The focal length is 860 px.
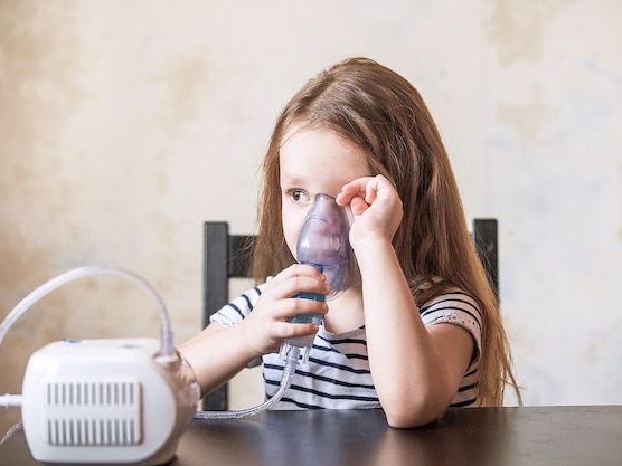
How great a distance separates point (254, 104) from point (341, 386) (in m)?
1.05

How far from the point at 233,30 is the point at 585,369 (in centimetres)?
118

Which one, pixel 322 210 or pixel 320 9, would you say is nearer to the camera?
pixel 322 210

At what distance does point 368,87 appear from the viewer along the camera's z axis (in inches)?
45.1

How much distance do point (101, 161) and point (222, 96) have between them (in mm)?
322

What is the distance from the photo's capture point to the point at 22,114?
201 centimetres

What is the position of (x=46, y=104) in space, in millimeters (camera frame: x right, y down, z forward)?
(-621, -302, 2010)

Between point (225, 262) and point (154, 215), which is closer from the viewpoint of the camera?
point (225, 262)

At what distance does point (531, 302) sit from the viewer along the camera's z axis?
6.73 ft

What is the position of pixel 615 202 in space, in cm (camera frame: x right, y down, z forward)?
(74, -7, 206)

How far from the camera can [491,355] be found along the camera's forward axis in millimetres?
1145

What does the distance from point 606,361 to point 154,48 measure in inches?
51.9

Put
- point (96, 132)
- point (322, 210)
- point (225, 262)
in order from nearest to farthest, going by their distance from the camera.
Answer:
point (322, 210), point (225, 262), point (96, 132)

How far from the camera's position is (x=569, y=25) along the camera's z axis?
81.2 inches

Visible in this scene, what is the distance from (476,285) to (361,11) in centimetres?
106

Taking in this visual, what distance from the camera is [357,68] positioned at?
1189 mm

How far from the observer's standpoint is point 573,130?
2059mm

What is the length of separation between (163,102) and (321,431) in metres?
1.46

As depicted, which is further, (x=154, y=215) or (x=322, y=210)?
(x=154, y=215)

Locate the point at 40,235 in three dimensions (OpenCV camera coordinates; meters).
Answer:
(-0.63, 0.01, 2.01)

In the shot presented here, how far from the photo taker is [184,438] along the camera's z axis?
663 millimetres

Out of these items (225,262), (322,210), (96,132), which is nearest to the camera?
(322,210)

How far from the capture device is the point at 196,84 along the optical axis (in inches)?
79.7
